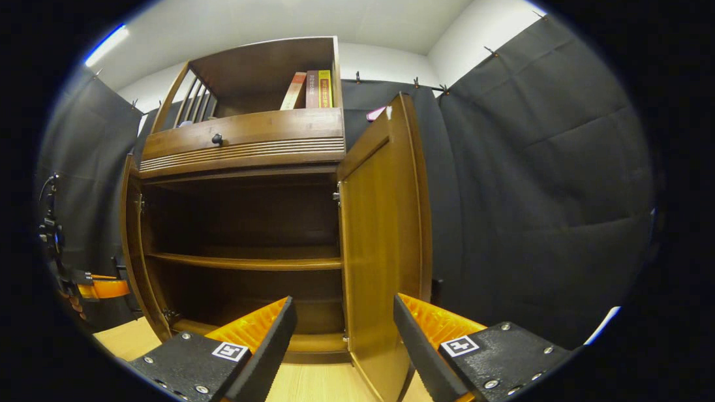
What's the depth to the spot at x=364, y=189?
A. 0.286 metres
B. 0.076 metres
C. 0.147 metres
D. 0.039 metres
A. 0.286 metres

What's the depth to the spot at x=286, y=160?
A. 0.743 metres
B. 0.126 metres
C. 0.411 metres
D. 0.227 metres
C. 0.411 metres

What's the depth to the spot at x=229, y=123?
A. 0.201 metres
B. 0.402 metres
B. 0.402 metres

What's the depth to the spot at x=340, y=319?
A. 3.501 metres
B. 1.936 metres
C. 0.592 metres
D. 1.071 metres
C. 0.592 metres

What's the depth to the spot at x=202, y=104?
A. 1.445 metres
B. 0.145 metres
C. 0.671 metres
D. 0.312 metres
C. 0.671 metres

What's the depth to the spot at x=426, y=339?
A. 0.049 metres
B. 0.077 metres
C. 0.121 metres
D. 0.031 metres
B. 0.077 metres

